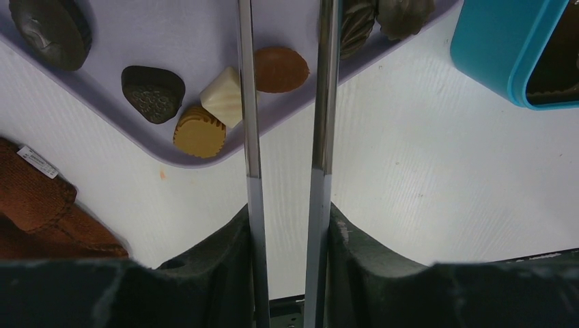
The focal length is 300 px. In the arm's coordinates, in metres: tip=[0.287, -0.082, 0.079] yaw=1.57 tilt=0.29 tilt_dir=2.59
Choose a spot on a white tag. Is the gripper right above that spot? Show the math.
White tag: at (26, 153)
Where the gripper would land: (275, 132)
Error right in the picture ≈ -0.154 m
Error up in the picture ≈ 0.004 m
Picture right, in the arm's axes = (cos(yaw), sin(yaw)) = (cos(1.57), sin(1.57)) = (0.001, 1.000)
Picture up, in the arm's axes = (-sin(yaw), cos(yaw)) = (-1.000, 0.001)
Move = error right × picture right + error up × picture up = -0.154 × (0.001, 1.000) + 0.004 × (-1.000, 0.001) = (-0.004, -0.154) m
Goal = tip + move = (0.287, -0.082) + (-0.004, -0.154) = (0.283, -0.236) m
Distance to move = √((-0.004)² + (-0.154)²) = 0.154 m
Lined up (within 0.02 m)? 0.154 ≥ 0.02, so no
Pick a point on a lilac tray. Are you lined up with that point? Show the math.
Lilac tray: at (173, 35)
Where the gripper would land: (275, 132)
Error right in the picture ≈ -0.052 m
Error up in the picture ≈ 0.067 m
Picture right, in the arm's axes = (cos(yaw), sin(yaw)) = (cos(1.57), sin(1.57)) = (0.001, 1.000)
Picture up, in the arm's axes = (-sin(yaw), cos(yaw)) = (-1.000, 0.001)
Move = error right × picture right + error up × picture up = -0.052 × (0.001, 1.000) + 0.067 × (-1.000, 0.001) = (-0.067, -0.052) m
Goal = tip + move = (0.287, -0.082) + (-0.067, -0.052) = (0.220, -0.134) m
Distance to move = √((-0.067)² + (-0.052)²) = 0.085 m
Lined up (within 0.02 m)? 0.085 ≥ 0.02, so no
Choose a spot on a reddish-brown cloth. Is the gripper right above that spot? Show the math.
Reddish-brown cloth: at (35, 237)
Where the gripper would land: (275, 132)
Error right in the picture ≈ -0.181 m
Error up in the picture ≈ -0.064 m
Picture right, in the arm's axes = (cos(yaw), sin(yaw)) = (cos(1.57), sin(1.57)) = (0.001, 1.000)
Picture up, in the arm's axes = (-sin(yaw), cos(yaw)) = (-1.000, 0.001)
Move = error right × picture right + error up × picture up = -0.181 × (0.001, 1.000) + (-0.064) × (-1.000, 0.001) = (0.064, -0.181) m
Goal = tip + move = (0.287, -0.082) + (0.064, -0.181) = (0.351, -0.263) m
Distance to move = √(0.064² + (-0.181)²) = 0.192 m
Lined up (within 0.02 m)? 0.192 ≥ 0.02, so no
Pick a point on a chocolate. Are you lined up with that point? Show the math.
Chocolate: at (153, 87)
Where the gripper would land: (275, 132)
Error right in the picture ≈ -0.065 m
Error up in the picture ≈ 0.045 m
Picture right, in the arm's axes = (cos(yaw), sin(yaw)) = (cos(1.57), sin(1.57)) = (0.001, 1.000)
Picture up, in the arm's axes = (-sin(yaw), cos(yaw)) = (-1.000, 0.001)
Move = error right × picture right + error up × picture up = -0.065 × (0.001, 1.000) + 0.045 × (-1.000, 0.001) = (-0.045, -0.065) m
Goal = tip + move = (0.287, -0.082) + (-0.045, -0.065) = (0.242, -0.147) m
Distance to move = √((-0.045)² + (-0.065)²) = 0.079 m
Lined up (within 0.02 m)? 0.079 ≥ 0.02, so no
